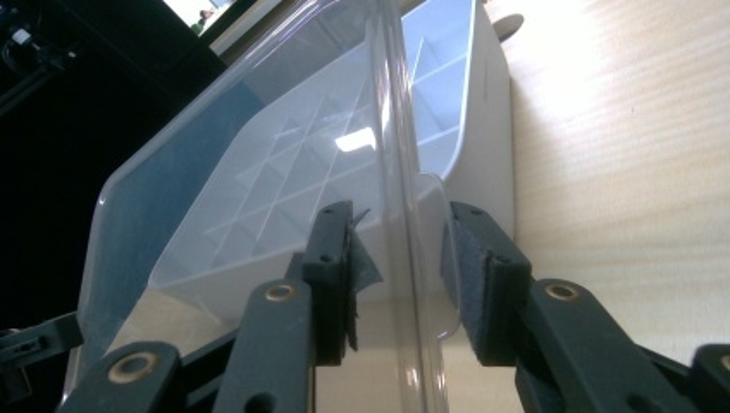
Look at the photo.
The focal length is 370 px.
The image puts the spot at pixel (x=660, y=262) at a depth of 16 centimeters.
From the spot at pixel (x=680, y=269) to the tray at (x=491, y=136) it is 11 centimeters.
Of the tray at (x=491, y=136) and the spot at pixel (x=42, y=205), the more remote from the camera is the spot at pixel (x=42, y=205).
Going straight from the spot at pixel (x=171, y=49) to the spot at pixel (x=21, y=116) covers 55 centimeters.
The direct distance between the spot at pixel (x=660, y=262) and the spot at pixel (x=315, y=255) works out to 17 centimeters.
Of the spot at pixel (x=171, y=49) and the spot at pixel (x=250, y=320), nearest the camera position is the spot at pixel (x=250, y=320).
